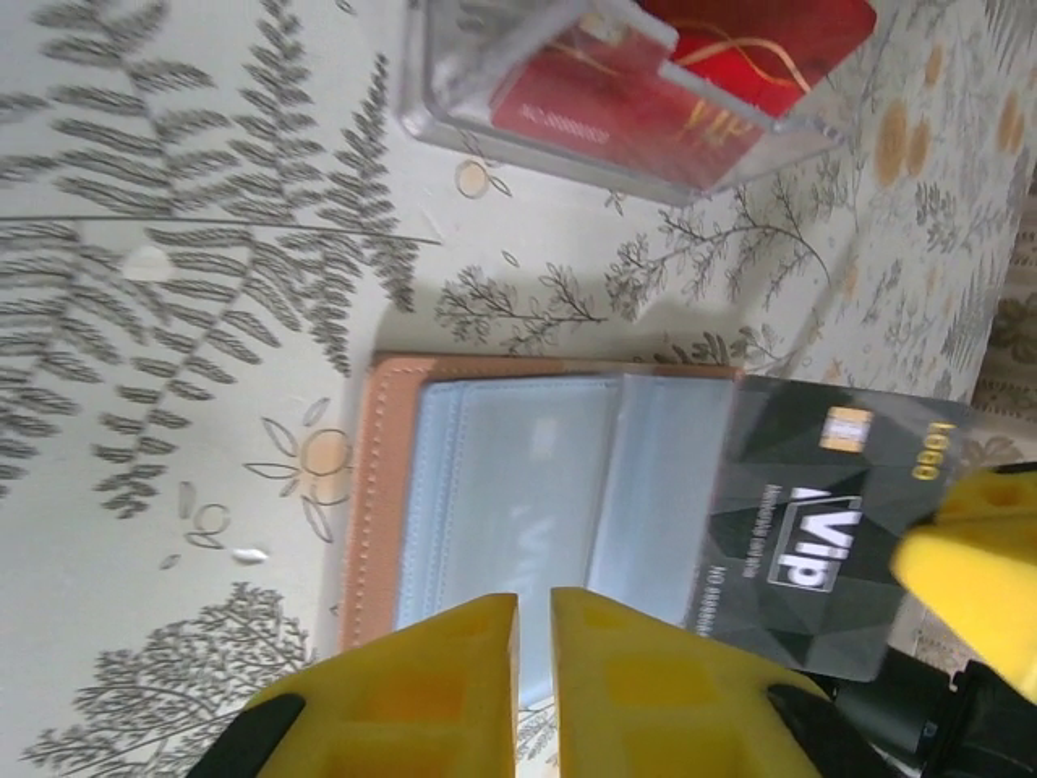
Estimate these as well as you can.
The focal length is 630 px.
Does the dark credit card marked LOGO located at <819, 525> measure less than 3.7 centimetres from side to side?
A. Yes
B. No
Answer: A
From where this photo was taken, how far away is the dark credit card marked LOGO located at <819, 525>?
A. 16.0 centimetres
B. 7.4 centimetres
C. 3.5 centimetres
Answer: A
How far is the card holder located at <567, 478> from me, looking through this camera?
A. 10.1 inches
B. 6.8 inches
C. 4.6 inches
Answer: B
